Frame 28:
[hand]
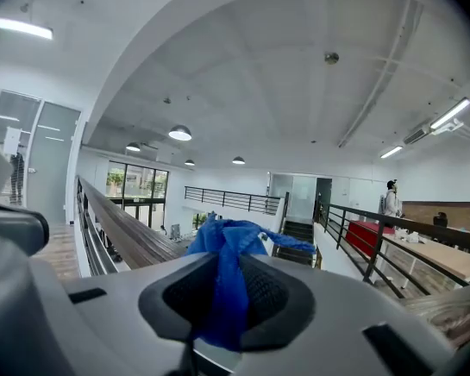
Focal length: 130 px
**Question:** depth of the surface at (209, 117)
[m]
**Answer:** about 4.19 metres

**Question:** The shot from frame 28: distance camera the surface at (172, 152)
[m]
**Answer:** about 5.48 metres

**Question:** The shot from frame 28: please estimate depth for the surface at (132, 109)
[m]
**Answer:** about 3.16 metres

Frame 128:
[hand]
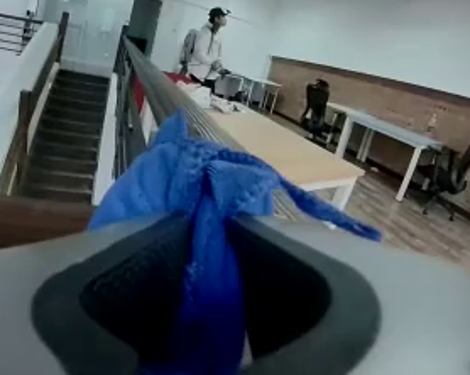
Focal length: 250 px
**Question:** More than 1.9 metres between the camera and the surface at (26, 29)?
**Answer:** yes

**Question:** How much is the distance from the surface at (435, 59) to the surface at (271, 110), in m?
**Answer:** about 3.86 metres

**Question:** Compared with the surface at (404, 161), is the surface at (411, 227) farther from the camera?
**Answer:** no

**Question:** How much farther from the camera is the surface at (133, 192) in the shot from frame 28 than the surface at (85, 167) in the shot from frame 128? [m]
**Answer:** 1.52 metres

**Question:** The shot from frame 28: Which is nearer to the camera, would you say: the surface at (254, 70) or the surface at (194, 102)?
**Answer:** the surface at (254, 70)

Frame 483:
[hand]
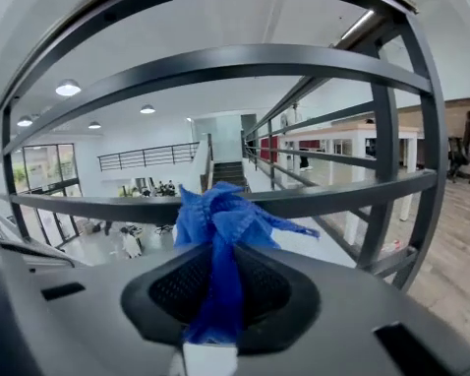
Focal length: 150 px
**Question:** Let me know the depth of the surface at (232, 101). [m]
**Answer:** about 5.45 metres

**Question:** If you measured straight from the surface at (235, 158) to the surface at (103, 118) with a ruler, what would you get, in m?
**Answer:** about 7.22 metres

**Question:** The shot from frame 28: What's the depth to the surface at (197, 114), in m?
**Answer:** about 3.94 metres

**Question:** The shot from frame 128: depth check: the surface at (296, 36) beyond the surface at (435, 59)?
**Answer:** yes

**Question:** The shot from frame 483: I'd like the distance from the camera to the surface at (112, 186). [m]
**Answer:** about 7.20 metres

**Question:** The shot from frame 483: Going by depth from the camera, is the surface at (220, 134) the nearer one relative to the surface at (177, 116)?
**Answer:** no

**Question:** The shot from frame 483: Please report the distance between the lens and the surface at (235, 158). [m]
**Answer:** about 7.77 metres

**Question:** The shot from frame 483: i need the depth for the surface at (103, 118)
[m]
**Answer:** about 5.22 metres

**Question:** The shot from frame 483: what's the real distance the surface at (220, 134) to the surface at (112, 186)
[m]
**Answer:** about 7.15 metres

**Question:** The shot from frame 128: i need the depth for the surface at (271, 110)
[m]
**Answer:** about 6.14 metres

